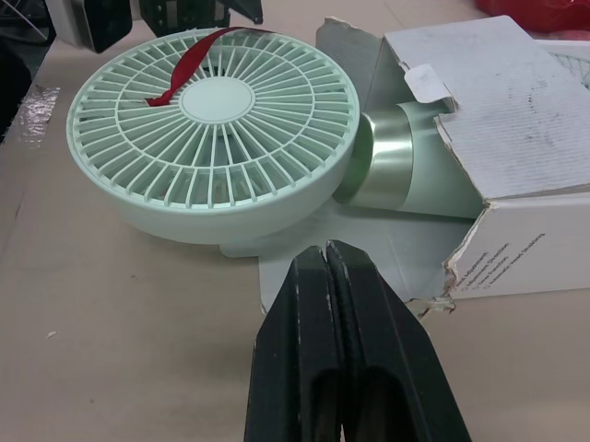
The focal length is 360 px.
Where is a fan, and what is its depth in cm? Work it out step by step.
Location: (217, 148)
Opposite edges: (66, 137), (355, 137)
Size in pixels = 355 − 66 = 289 px
True size ≈ 13.2 cm
Depth = focal length × true size ÷ size in pixels = 360 × 13.2 ÷ 289 = 16.4 cm
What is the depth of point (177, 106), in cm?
17.6
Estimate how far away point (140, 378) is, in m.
0.158
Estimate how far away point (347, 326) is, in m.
0.064
